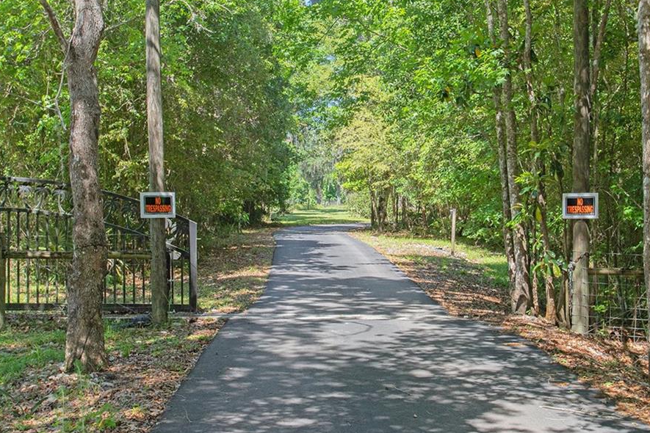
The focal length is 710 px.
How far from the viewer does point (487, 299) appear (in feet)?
44.4

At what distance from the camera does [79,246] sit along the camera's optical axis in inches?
296

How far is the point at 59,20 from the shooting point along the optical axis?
47.0 ft

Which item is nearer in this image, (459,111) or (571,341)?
(571,341)

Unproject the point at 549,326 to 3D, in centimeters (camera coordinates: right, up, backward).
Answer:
(333, -164, -1037)

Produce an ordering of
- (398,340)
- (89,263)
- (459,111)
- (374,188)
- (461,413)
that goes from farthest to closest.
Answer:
(374,188) → (459,111) → (398,340) → (89,263) → (461,413)

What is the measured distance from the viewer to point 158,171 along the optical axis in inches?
411

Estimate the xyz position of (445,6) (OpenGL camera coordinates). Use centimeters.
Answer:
(234, 407, -1352)

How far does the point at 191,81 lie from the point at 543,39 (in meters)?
9.47

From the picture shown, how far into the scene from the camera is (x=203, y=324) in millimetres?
10538

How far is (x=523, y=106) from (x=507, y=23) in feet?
4.56

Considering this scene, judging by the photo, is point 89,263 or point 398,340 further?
point 398,340

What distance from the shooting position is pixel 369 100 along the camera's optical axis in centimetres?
2552

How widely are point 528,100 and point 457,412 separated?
5941 millimetres

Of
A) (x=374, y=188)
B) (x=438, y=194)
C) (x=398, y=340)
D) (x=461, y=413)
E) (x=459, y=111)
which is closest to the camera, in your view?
(x=461, y=413)

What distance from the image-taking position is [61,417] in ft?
20.0

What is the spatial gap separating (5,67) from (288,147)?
2219cm

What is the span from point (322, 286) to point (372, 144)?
52.6ft

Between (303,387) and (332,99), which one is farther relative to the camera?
(332,99)

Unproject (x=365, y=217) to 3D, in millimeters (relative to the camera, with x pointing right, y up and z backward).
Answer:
(3569, -66, -61347)

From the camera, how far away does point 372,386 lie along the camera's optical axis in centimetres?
693

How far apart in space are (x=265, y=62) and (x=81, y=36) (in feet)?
50.0

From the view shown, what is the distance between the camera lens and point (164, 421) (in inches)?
236
